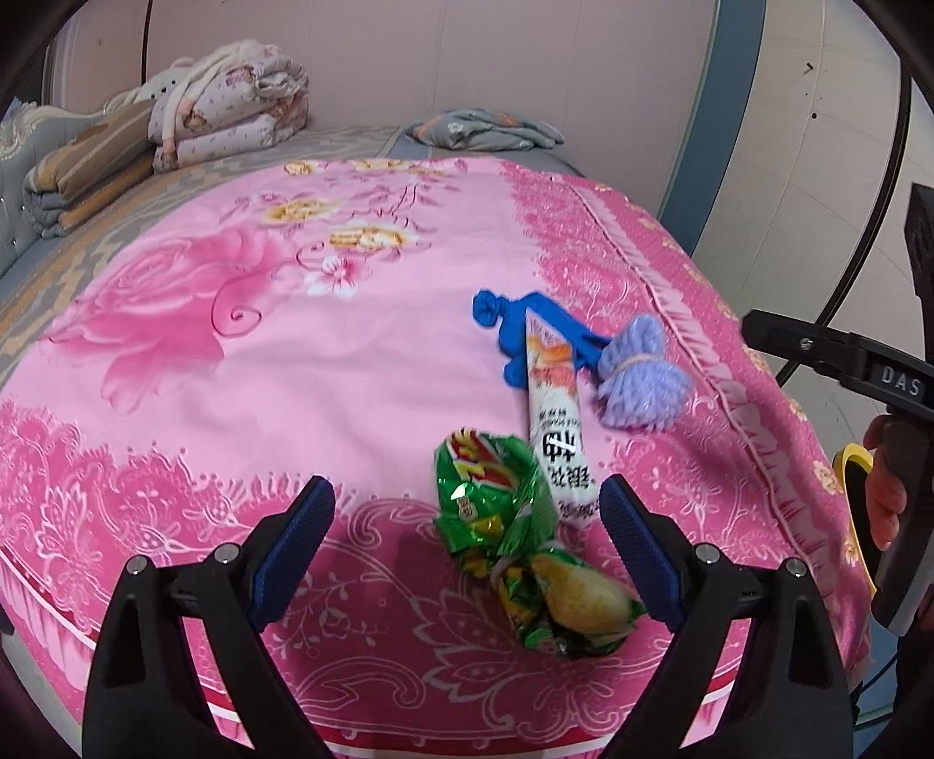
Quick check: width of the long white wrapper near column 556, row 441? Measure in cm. 2.5
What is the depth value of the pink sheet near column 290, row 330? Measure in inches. 9.9
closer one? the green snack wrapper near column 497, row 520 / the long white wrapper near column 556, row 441 green snack wrapper
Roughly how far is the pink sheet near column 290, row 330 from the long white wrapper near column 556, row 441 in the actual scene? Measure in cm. 21.1
